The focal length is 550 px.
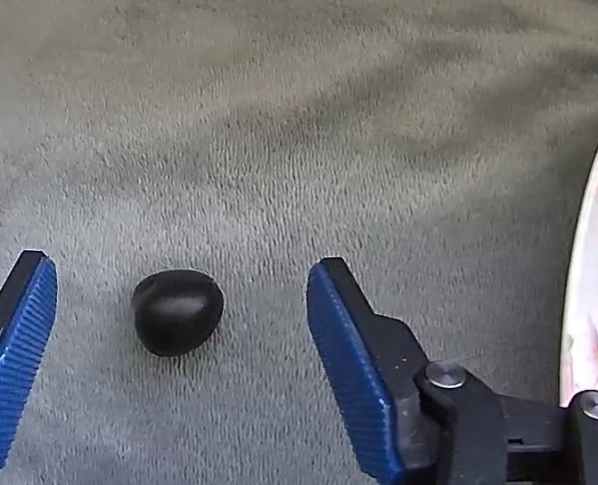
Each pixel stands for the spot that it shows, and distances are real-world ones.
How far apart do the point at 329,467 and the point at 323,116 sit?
0.100 metres

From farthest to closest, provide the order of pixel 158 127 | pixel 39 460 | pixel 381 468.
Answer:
pixel 158 127
pixel 39 460
pixel 381 468

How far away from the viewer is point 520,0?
0.552 feet

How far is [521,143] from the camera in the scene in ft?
0.513

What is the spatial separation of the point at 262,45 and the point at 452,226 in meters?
0.082

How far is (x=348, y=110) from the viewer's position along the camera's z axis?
0.161 meters

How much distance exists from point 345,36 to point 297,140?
0.039 m

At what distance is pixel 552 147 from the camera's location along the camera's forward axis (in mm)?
155

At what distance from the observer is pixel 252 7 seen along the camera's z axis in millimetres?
170

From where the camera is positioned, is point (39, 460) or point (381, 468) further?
point (39, 460)

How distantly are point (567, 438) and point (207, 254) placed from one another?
106 millimetres

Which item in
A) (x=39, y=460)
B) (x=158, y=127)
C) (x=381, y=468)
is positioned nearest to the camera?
(x=381, y=468)

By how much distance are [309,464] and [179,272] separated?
62mm

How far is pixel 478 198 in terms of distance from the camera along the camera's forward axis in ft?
0.500

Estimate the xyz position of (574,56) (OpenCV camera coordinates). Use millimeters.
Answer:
(95, -55, 160)

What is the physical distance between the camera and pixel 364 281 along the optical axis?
0.490 feet

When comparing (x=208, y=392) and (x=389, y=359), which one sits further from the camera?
(x=208, y=392)

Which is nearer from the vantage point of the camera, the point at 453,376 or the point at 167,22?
the point at 453,376

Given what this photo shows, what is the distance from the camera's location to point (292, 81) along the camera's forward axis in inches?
6.43

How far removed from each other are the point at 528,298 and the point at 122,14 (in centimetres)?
16.2

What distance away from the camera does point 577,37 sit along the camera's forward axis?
162 mm

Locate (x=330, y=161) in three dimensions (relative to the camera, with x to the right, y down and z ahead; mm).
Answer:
(9, -23, 158)

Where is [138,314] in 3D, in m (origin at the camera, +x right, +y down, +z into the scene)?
(-0.040, 0.019, 0.134)
